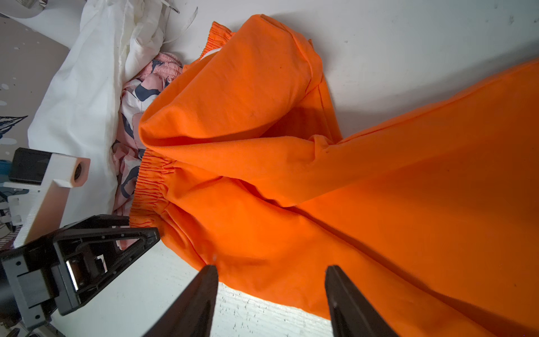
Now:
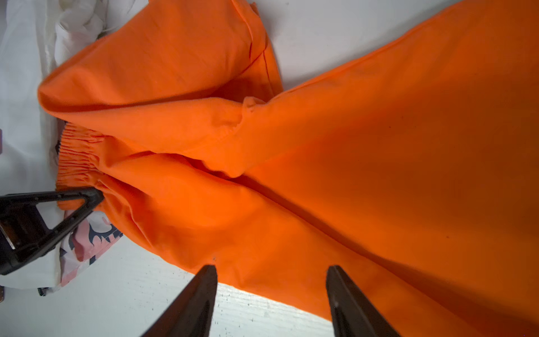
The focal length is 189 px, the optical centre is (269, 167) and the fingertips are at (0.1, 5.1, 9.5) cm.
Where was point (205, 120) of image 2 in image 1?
[281, 157]
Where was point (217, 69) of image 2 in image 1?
[282, 105]
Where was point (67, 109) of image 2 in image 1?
[159, 142]
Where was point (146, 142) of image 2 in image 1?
[225, 174]
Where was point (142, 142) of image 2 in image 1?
[221, 174]
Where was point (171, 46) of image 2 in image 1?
[245, 85]
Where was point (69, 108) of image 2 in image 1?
[160, 142]
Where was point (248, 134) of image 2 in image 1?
[319, 171]
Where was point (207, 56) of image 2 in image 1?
[274, 93]
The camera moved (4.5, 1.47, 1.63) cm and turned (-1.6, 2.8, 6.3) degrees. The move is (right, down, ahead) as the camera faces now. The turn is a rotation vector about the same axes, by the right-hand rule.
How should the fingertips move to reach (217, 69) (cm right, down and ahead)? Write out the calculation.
Same point in image 1: (282, 105)
Lens distortion: small
Without the rotation = (282, 105) rotated by (1.6, -2.8, -6.3) degrees = (266, 99)
Disparity in x = 266 - 217 = 49 px
Pixels from centre = 266 - 269 = -3 px
Depth = (focal length × move right - pixels from centre × move ahead) / disparity = (189 × 4.5 - (-3) × 1.63) / 49 = (850.5 - (-4.89)) / 49 = 855.39 / 49 = 17.5 cm
Right of the camera ≈ -4.7 cm
Down from the camera ≈ -8.4 cm
Offset = (right, down, depth) - fingertips = (-4.7, -8.4, 17.5) - (0.1, 5.1, 9.5) = (-4.8, -13.5, 8.0) cm
Would the fingertips close on that exact spot? no
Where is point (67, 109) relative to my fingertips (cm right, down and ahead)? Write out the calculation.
Same point in image 1: (159, 142)
Lens distortion: small
Without the rotation = (159, 142) rotated by (1.6, -2.8, -6.3) degrees = (143, 149)
Disparity in x = 143 - 67 = 76 px
Pixels from centre = 143 - 269 = -126 px
Depth = (focal length × move right - pixels from centre × move ahead) / disparity = (189 × 4.5 - (-126) × 1.63) / 76 = (850.5 - (-205.38)) / 76 = 1055.88 / 76 = 13.9 cm
Right of the camera ≈ -14.9 cm
Down from the camera ≈ -4.0 cm
Offset = (right, down, depth) - fingertips = (-14.9, -4.0, 13.9) - (0.1, 5.1, 9.5) = (-15.0, -9.1, 4.4) cm
Would the fingertips close on that exact spot? no
